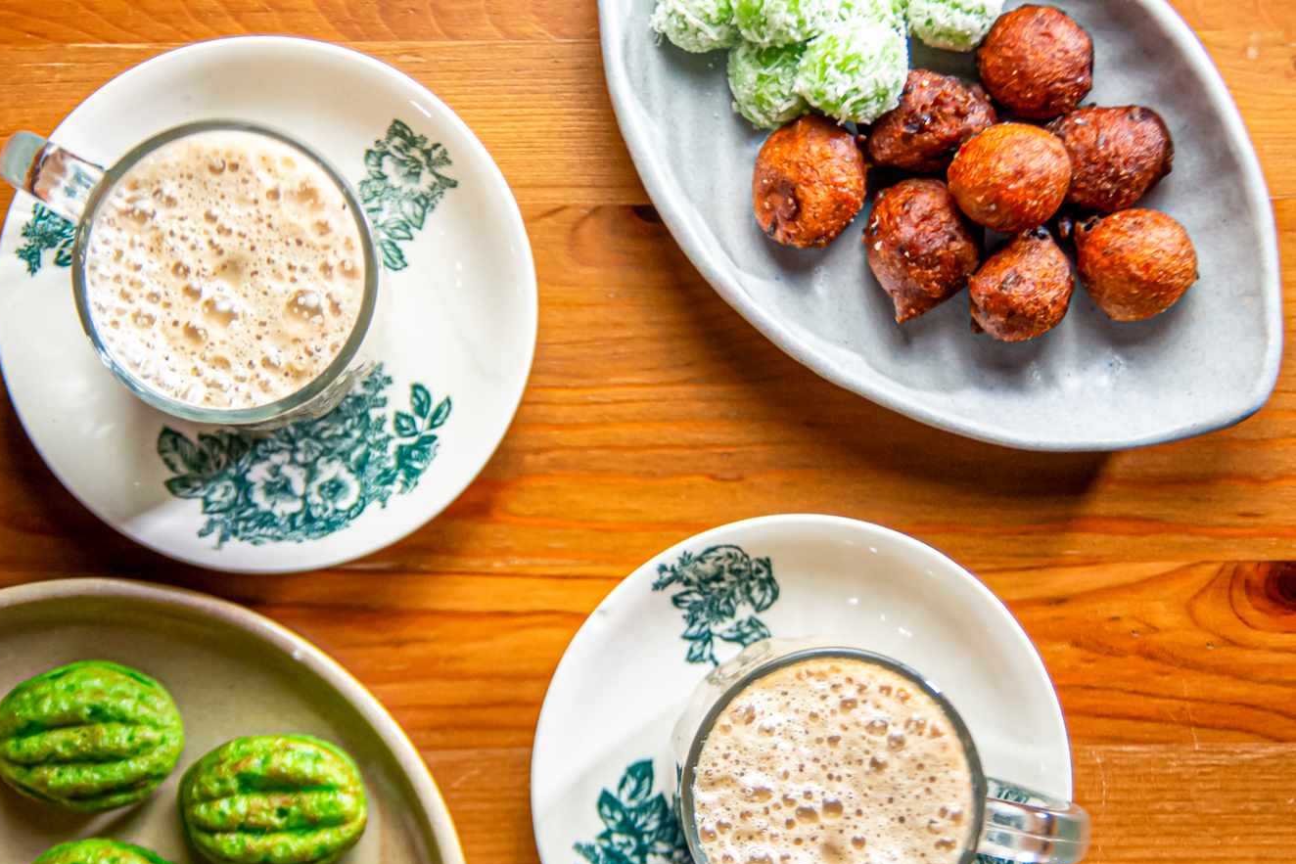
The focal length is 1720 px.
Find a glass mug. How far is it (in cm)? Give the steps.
Location: (988, 824)
Opposite edges: (673, 730), (1079, 859)
Span in the image = √((1079 − 673)² + (859 − 730)²) = 426 px
True span ≈ 10.8 cm
Depth = focal length × true span ÷ span in the image = 1720 × 10.8 ÷ 426 = 43.6 cm
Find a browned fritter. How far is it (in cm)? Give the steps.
Location: (919, 246)
Opposite edges: (911, 179), (926, 310)
Span in the image = √((926 − 911)² + (310 − 179)²) = 132 px
True span ≈ 3.6 cm
Depth = focal length × true span ÷ span in the image = 1720 × 3.6 ÷ 132 = 46.9 cm
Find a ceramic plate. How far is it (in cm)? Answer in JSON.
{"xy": [637, 780], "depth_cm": 46.6}
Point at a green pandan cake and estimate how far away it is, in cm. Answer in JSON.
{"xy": [86, 736], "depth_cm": 45.4}
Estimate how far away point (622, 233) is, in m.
0.488
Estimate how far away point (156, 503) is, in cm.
46.5
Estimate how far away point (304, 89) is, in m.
0.464
